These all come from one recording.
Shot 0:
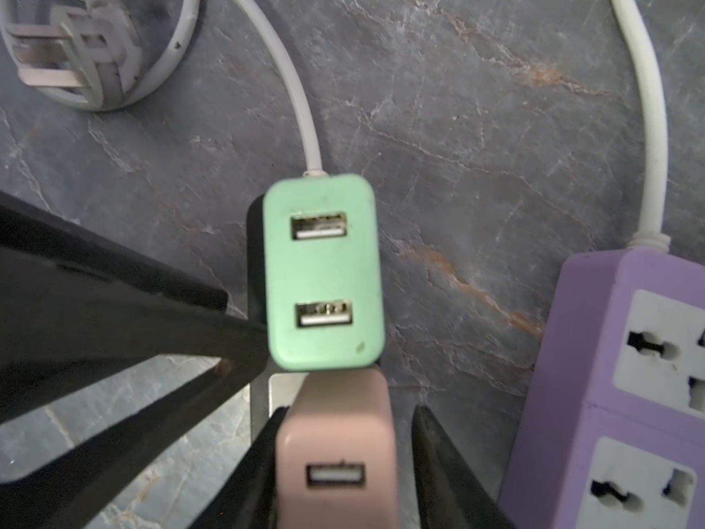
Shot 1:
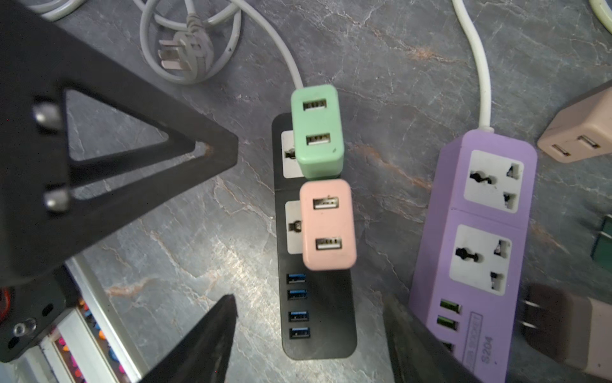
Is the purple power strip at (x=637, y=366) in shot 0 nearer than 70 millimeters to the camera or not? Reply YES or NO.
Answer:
NO.
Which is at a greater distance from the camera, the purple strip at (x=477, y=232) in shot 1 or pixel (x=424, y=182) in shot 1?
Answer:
Pixel (x=424, y=182) in shot 1.
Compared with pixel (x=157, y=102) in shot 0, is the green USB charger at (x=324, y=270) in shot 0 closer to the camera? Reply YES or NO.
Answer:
YES.
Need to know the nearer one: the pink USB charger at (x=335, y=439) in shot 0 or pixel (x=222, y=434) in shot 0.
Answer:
The pink USB charger at (x=335, y=439) in shot 0.
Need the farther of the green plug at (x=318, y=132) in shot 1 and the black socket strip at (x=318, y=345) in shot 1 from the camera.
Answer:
The black socket strip.
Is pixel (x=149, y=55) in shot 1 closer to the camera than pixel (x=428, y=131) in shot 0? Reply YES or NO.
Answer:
NO.
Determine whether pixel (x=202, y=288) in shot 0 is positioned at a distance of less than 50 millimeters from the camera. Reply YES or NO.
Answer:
NO.
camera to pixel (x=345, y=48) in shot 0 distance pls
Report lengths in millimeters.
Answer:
148 millimeters.
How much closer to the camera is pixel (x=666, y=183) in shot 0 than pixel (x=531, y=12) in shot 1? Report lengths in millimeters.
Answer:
57 millimeters.
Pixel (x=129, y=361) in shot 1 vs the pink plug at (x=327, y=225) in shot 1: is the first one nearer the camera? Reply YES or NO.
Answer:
NO.
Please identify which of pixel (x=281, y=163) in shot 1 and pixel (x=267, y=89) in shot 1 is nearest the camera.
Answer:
Pixel (x=281, y=163) in shot 1.
